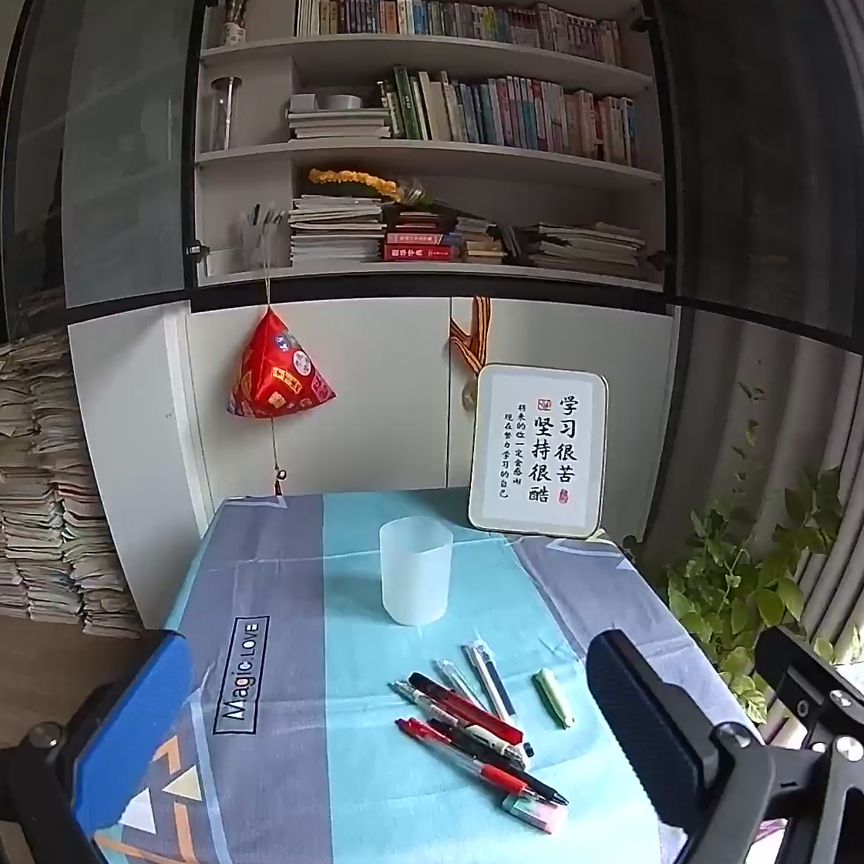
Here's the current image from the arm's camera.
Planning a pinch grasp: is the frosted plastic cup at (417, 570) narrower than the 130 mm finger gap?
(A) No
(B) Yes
(B) Yes
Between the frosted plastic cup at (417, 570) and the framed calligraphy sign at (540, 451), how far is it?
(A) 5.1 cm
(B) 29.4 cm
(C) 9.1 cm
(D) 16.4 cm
(B) 29.4 cm
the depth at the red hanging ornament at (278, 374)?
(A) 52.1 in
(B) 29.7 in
(B) 29.7 in
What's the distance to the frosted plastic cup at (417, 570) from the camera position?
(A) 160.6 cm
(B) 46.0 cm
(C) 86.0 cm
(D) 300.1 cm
(B) 46.0 cm
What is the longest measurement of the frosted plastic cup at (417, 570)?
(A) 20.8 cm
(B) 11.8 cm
(B) 11.8 cm
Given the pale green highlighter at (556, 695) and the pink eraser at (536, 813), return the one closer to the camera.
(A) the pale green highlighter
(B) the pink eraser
(B) the pink eraser
